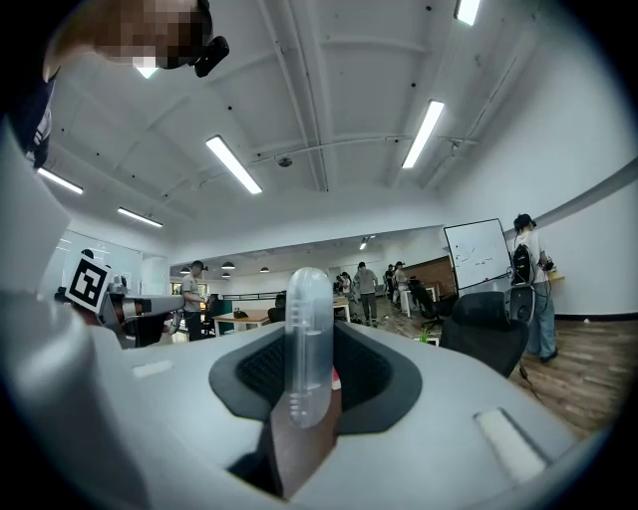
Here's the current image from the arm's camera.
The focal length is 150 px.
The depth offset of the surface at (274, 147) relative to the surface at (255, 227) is -1.24 m.
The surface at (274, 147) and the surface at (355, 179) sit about 1.95 m from each other.
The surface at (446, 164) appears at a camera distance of 2.26 m.
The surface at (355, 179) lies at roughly 3.35 m from the camera.
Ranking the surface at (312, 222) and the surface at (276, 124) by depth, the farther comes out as the surface at (312, 222).
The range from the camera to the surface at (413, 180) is 3.25 m.
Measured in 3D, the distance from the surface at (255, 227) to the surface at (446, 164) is 4.49 m.
